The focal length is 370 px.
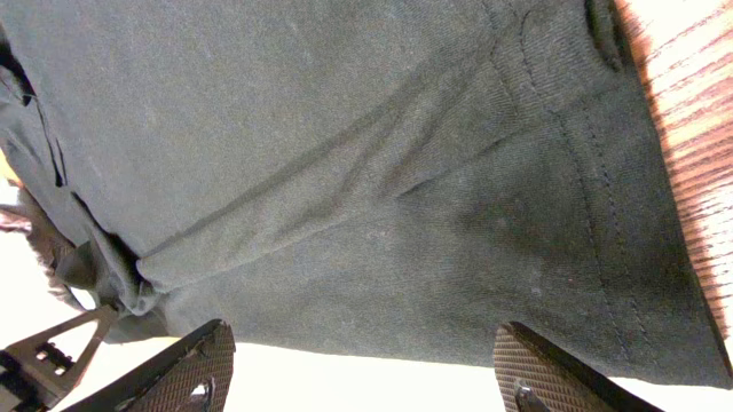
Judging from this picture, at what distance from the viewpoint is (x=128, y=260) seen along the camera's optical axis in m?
0.392

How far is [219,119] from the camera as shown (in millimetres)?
195

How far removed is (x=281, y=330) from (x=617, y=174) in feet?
0.713

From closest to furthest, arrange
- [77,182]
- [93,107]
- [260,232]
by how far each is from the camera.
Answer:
[260,232] < [93,107] < [77,182]

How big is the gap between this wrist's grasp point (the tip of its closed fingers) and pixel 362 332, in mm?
109

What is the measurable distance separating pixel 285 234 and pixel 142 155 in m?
0.150

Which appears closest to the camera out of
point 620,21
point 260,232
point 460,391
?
point 620,21

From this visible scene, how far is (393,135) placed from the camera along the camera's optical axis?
133 millimetres

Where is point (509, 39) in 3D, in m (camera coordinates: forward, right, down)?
(0.100, 0.040, -0.045)

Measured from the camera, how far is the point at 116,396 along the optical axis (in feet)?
0.187

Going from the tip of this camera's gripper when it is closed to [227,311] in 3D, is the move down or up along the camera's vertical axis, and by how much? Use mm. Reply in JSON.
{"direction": "down", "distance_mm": 52}

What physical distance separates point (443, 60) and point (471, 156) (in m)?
0.031

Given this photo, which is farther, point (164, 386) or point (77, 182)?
point (77, 182)

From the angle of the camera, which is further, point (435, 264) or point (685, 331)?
point (435, 264)

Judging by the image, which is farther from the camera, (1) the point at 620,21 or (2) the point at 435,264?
(2) the point at 435,264

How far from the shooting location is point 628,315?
11.1 cm

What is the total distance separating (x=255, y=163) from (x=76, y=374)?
0.314 metres

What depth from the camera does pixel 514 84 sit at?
0.104m

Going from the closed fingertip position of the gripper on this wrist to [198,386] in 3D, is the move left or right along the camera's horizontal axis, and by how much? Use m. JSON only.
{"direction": "left", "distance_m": 0.034}

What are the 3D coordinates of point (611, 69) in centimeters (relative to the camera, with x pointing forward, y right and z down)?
(8.9, 6.0, -3.3)

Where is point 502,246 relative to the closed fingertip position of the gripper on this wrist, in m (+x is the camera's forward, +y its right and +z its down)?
(0.032, 0.048, -0.020)

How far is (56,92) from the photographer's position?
312mm

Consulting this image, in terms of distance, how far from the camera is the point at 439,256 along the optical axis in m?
0.144

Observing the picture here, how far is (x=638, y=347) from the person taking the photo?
11.2 centimetres

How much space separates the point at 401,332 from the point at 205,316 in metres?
0.233

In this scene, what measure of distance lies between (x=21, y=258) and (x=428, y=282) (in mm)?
608

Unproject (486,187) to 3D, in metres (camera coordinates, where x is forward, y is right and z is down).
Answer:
(0.121, 0.040, -0.006)
